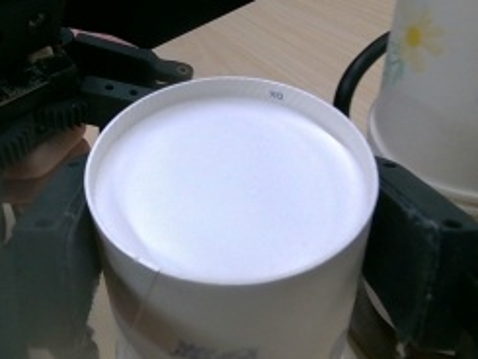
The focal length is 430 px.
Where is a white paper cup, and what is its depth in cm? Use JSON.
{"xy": [233, 180], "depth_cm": 8.2}
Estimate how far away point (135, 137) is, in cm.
9.0
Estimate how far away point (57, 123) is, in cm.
17.0
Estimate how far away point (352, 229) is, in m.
0.074
